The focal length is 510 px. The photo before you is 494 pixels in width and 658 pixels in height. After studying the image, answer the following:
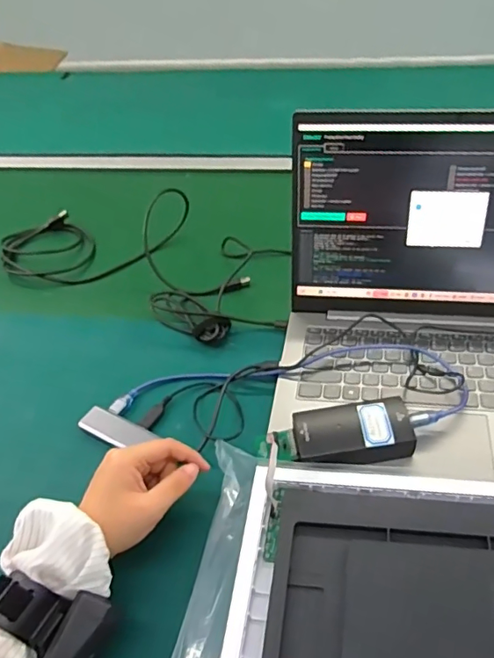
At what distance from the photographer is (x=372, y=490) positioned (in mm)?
413

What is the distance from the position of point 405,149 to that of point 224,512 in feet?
1.29

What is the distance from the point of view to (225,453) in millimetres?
455

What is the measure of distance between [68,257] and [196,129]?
2.719 ft

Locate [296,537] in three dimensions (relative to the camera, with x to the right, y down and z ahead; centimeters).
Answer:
(3.9, 16.5, 38.5)

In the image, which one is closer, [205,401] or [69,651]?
[69,651]

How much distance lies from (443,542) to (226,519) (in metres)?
0.18

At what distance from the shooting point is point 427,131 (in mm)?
521

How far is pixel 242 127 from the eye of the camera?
1.50 metres

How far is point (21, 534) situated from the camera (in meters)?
0.38

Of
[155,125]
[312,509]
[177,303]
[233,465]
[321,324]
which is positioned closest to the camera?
[312,509]

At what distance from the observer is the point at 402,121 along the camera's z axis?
1.723 ft

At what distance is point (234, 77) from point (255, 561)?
1332 millimetres

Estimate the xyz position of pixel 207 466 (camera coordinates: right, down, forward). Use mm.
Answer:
(-33, 121, 437)

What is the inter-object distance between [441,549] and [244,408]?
229 millimetres

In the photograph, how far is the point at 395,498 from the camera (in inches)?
16.01

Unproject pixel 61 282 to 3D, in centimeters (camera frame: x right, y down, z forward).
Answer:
(-25.0, -5.9, 73.8)

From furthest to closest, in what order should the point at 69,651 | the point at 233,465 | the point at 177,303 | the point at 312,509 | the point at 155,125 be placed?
the point at 155,125
the point at 177,303
the point at 233,465
the point at 312,509
the point at 69,651

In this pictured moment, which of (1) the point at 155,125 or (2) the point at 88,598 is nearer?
(2) the point at 88,598

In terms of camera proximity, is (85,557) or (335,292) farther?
(335,292)

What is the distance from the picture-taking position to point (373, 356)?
537mm

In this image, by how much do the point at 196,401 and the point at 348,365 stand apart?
0.535ft

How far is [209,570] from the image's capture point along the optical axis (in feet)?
1.29
